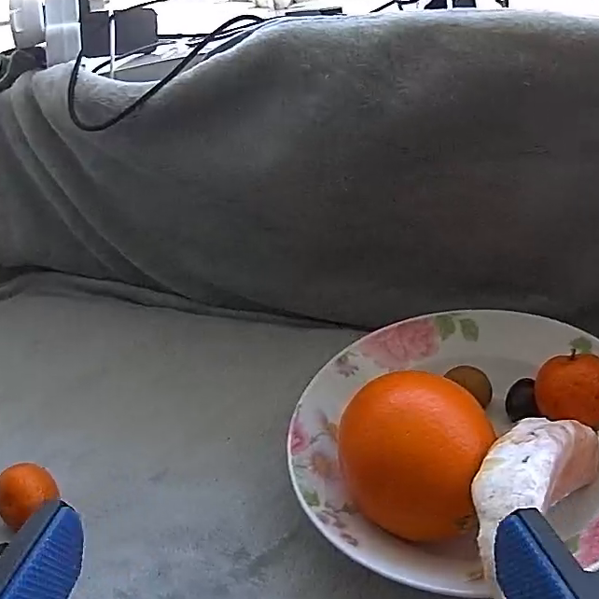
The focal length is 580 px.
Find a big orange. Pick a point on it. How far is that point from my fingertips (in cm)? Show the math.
Where the fingertips would meet: at (288, 514), depth: about 12.9 cm
Big orange: at (412, 433), depth: about 20.9 cm
Forward = object depth - fingertip depth = 20.9 - 12.9 = 8.0 cm
Right of the fingertips: about 4.7 cm
Down from the fingertips: about -0.8 cm
Total distance = sqrt(forward^2 + right^2 + down^2) = sqrt(8.0^2 + 4.7^2 + (-0.8)^2) = 9.3 cm
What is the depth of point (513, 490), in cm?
17.3
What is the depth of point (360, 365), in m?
0.301
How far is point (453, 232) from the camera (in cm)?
30.5
